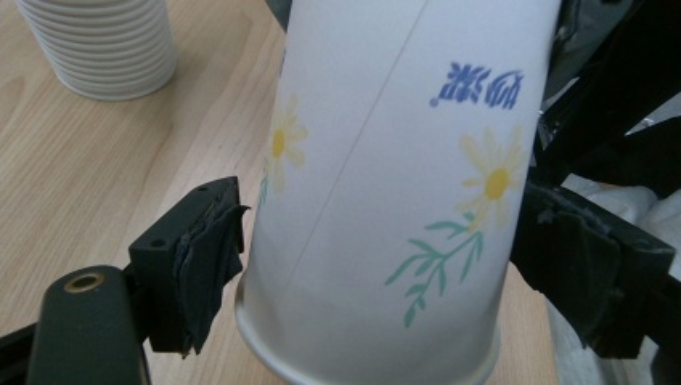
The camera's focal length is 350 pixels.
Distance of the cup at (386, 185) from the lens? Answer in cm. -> 5.7 centimeters
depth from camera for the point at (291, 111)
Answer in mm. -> 72 millimeters
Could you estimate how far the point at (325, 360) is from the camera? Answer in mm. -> 76 millimeters
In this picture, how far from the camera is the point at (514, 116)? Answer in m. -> 0.060 meters
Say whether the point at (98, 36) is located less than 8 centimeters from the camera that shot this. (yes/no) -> no
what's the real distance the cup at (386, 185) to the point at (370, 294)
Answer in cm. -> 2.5 centimeters
